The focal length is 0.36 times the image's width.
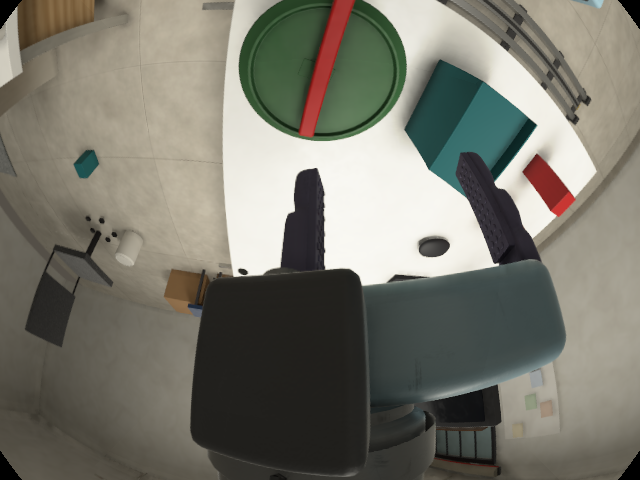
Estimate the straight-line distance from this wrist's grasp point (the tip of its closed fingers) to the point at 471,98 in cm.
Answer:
20.4

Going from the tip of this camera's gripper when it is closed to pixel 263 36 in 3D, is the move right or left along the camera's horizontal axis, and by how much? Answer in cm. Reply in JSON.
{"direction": "left", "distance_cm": 4.0}

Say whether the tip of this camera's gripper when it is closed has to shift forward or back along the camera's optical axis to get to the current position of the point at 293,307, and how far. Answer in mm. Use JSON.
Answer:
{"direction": "back", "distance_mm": 79}

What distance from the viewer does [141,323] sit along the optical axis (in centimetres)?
317.3

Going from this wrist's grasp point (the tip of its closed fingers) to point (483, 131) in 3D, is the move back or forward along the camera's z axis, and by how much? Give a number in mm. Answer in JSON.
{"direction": "forward", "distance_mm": 70}

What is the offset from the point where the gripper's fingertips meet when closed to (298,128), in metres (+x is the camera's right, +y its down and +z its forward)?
(-0.019, -0.062, 0.062)

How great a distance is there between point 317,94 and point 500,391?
3.997m

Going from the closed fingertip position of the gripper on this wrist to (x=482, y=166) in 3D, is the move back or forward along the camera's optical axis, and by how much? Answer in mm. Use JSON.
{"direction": "back", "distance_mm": 29}

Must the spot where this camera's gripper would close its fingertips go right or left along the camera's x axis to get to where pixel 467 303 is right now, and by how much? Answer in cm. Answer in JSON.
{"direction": "right", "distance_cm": 3.5}

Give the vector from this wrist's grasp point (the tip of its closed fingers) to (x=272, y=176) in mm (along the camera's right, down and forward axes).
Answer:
(-85, -81, 278)

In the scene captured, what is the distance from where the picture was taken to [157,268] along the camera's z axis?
2228mm

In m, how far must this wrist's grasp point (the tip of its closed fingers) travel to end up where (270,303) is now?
0.088

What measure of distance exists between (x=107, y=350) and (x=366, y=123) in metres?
5.110

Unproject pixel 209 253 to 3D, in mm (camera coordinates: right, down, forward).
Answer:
(-1028, 126, 1978)

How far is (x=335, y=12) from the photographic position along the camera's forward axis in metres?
0.091

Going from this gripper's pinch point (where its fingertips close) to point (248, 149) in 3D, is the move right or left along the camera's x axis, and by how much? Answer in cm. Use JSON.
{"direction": "left", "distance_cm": 11.8}

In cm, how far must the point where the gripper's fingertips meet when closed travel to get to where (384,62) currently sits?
10.9

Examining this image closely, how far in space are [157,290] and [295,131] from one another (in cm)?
361.8

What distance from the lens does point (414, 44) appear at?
207mm

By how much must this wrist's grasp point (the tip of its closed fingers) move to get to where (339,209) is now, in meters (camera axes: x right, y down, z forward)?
(0.038, -0.031, 0.351)
